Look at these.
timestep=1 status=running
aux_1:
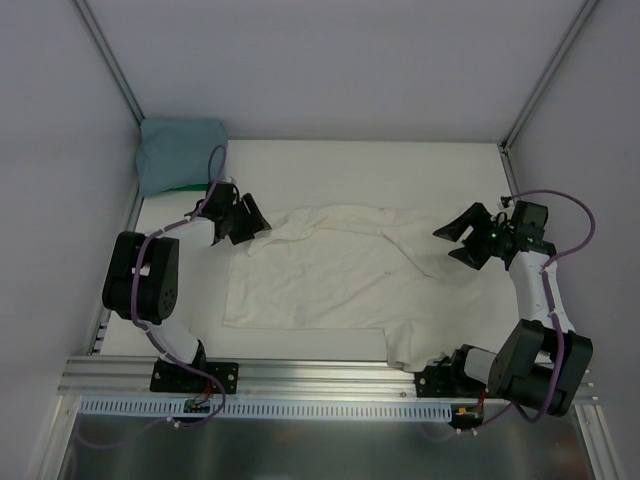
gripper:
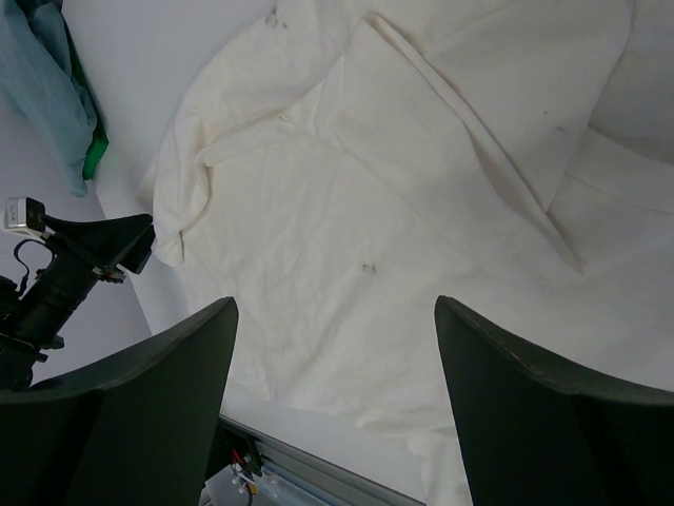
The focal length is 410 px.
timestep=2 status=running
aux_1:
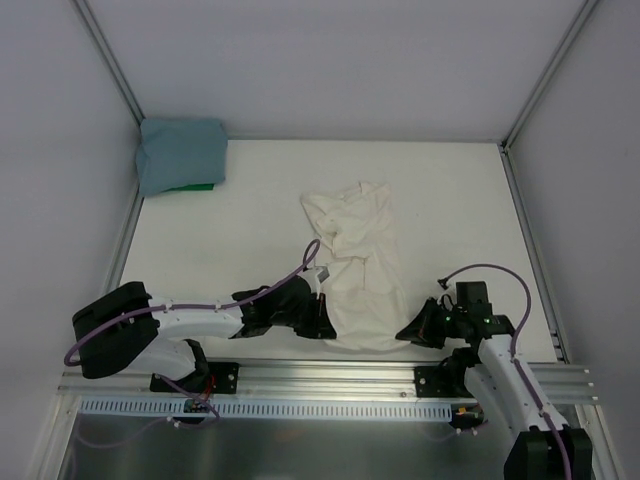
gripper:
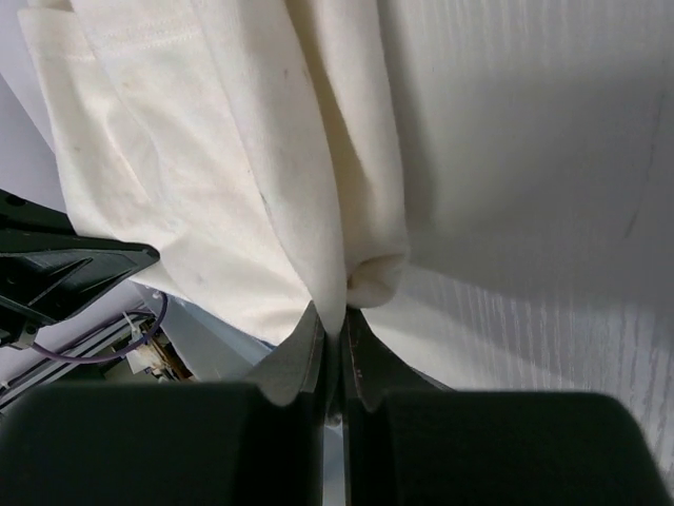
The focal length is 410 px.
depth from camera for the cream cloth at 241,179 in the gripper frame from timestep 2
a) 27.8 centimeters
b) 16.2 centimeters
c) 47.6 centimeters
b) 16.2 centimeters
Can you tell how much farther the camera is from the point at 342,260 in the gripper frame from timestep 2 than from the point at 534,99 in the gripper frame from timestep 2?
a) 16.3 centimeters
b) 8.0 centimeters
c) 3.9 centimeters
c) 3.9 centimeters
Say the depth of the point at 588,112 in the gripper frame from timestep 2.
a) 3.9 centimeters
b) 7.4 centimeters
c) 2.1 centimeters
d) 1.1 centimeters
b) 7.4 centimeters
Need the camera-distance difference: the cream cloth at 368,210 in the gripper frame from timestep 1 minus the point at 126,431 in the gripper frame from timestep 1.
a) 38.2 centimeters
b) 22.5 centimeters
b) 22.5 centimeters
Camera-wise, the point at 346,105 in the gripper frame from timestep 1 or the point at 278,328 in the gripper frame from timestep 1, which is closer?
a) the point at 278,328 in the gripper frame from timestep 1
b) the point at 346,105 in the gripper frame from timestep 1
b) the point at 346,105 in the gripper frame from timestep 1
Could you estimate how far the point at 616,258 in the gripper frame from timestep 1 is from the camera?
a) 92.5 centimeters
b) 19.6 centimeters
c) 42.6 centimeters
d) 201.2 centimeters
b) 19.6 centimeters
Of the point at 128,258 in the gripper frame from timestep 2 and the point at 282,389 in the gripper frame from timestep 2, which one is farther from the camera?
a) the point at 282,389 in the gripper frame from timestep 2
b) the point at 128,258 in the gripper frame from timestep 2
b) the point at 128,258 in the gripper frame from timestep 2
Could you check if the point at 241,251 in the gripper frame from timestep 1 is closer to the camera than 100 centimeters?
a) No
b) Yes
b) Yes
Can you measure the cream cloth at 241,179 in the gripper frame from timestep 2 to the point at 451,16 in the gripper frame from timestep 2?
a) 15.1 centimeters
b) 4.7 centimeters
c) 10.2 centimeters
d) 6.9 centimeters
c) 10.2 centimeters
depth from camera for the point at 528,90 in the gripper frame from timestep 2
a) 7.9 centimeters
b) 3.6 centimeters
a) 7.9 centimeters
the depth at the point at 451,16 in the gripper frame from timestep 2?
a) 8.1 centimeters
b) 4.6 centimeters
a) 8.1 centimeters
